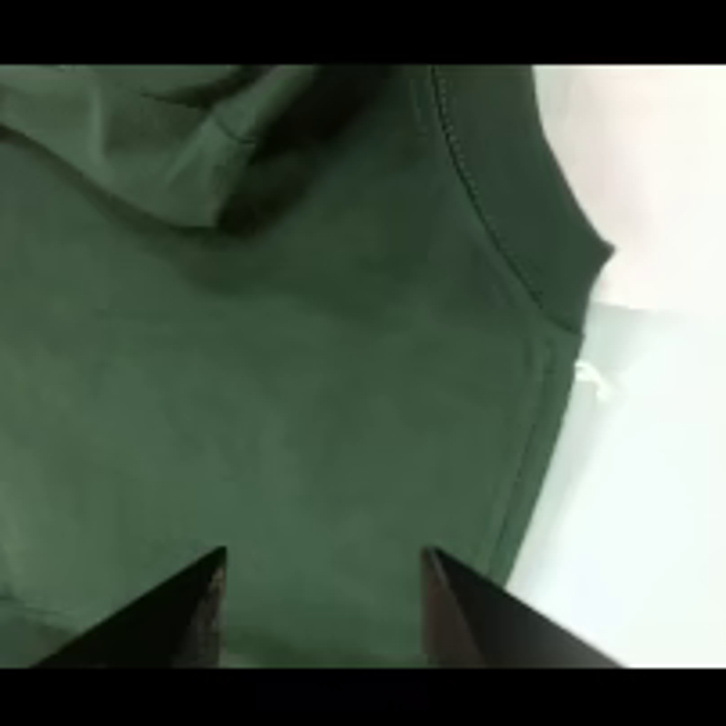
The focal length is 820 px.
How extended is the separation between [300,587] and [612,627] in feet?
0.34

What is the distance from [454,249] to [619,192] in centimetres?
4.2

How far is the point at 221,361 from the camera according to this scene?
0.26 meters

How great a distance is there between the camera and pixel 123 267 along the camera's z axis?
26.9 centimetres

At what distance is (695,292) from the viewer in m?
0.18

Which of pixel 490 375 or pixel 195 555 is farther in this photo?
pixel 195 555

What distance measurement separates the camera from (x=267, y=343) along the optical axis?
0.817ft

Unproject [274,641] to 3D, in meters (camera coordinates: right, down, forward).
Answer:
(-0.031, 0.099, 0.287)

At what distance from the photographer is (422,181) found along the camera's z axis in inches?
8.35

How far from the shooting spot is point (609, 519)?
0.21 m

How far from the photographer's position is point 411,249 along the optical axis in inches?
8.60

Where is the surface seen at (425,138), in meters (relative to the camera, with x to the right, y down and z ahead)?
(0.015, -0.055, 0.208)

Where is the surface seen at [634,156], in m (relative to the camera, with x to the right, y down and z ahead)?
(0.058, -0.044, 0.184)

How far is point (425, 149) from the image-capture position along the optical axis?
0.21 metres

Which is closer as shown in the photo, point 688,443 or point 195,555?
point 688,443

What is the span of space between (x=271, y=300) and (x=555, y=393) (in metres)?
0.09

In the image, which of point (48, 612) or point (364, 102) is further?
point (48, 612)

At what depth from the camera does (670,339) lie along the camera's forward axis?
0.19 metres

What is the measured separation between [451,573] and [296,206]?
0.367ft

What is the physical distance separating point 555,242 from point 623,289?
0.02m

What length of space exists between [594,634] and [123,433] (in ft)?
0.56
